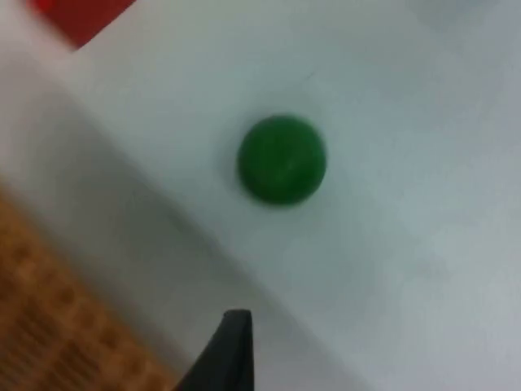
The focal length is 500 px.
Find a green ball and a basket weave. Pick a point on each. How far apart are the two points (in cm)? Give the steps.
Green ball: at (282, 160), depth ≈ 24.1 cm
Basket weave: at (48, 327), depth ≈ 24.9 cm
Gap across the image ≈ 14.2 cm
Depth gap = 24.9 - 24.1 = 0.8 cm
Total distance = √(gap across the image² + depth gap²) = √(14.2² + 0.8²) = 14.2 cm
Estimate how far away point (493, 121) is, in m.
0.242
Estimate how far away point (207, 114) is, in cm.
25.2
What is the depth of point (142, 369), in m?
0.241
